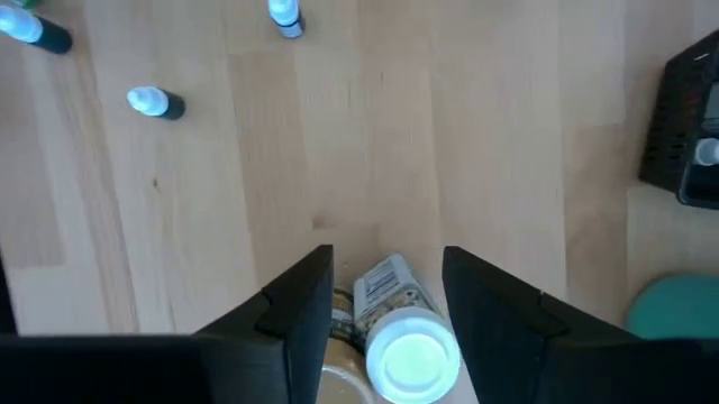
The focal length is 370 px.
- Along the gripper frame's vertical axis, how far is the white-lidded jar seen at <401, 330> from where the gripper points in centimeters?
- down by 6.1 cm
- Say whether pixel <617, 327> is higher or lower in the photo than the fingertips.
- lower
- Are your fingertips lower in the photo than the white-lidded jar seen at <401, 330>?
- no
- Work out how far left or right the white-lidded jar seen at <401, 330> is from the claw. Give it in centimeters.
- right by 1.0 cm
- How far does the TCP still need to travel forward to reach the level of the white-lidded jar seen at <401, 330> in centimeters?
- 4.2 cm
